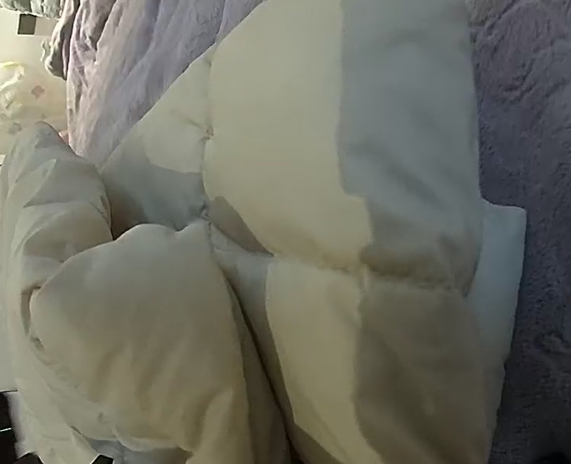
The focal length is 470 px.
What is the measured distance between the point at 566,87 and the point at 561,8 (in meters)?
0.02

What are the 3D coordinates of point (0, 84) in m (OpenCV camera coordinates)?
(-1.324, -0.748, 1.834)

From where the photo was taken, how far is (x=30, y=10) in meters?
1.55

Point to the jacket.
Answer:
[311,339]

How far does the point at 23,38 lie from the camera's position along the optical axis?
187.6cm

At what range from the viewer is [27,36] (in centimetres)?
187.2

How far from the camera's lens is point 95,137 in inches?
29.80

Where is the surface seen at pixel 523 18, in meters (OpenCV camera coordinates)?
(0.048, -0.048, 0.084)

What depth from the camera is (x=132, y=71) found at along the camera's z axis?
59.9cm

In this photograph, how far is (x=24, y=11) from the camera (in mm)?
1557

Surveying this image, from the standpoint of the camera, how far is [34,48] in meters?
1.95

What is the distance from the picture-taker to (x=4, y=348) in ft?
5.68
